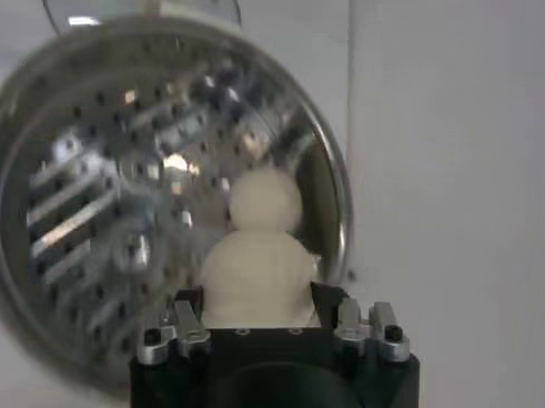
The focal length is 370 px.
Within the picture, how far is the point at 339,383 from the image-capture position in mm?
133

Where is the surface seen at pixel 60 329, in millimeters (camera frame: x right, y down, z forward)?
(-163, 97, 266)

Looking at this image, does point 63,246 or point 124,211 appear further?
point 124,211

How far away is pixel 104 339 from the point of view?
0.284 metres

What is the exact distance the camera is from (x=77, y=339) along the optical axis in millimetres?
272

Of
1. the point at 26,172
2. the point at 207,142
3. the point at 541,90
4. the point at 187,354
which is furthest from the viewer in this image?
the point at 541,90

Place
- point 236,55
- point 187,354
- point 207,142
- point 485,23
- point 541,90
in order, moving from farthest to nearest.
point 485,23 > point 541,90 > point 207,142 > point 236,55 > point 187,354

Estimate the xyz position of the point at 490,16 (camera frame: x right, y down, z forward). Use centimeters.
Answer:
(27.5, -23.9, 48.9)

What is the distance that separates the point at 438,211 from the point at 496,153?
9.5 cm

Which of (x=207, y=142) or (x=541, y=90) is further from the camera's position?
(x=541, y=90)

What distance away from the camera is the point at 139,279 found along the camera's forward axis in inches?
12.13

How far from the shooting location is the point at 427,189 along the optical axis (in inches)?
20.33

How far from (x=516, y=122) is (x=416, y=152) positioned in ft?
0.430

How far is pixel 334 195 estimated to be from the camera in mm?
350

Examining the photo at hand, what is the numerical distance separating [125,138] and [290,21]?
0.438m

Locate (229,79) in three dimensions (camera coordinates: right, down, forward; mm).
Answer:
(-43, -122, 358)

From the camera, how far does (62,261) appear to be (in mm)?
281

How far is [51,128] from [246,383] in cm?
27.8

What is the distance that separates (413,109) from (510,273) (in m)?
0.270

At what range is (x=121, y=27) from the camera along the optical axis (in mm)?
274

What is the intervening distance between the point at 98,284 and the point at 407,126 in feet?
1.569

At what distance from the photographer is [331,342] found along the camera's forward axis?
0.158 metres
